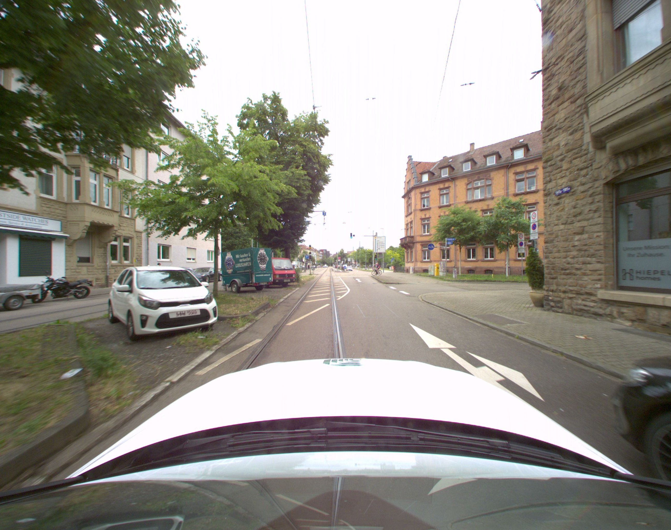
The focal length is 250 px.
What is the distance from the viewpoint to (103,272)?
1710cm

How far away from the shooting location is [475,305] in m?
8.89

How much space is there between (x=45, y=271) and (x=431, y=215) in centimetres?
3651

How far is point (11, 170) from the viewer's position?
3.38 m

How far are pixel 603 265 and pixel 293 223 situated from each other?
52.4 feet

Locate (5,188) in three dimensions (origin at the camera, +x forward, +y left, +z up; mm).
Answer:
(3880, 5177, 1142)

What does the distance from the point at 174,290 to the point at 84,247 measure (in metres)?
16.5

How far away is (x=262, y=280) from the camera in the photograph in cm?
1322

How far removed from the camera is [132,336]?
16.1ft

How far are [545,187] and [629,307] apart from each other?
3.83m

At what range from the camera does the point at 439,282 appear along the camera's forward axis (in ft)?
65.0

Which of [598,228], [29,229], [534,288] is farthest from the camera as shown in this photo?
[29,229]

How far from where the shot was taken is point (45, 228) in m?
13.6

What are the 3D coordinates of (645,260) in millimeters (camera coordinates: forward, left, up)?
(5432, -6609, 64)

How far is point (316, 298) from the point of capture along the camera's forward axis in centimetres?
1151

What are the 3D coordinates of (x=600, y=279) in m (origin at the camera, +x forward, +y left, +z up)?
(6.05, -6.27, -0.38)

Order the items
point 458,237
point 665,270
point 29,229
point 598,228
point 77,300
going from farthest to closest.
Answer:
point 458,237
point 29,229
point 77,300
point 598,228
point 665,270

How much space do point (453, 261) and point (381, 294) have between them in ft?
78.9

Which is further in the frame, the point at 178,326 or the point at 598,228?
the point at 598,228

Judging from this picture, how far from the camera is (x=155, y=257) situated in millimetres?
22346

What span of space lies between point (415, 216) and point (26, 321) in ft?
120

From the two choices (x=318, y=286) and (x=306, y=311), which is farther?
(x=318, y=286)
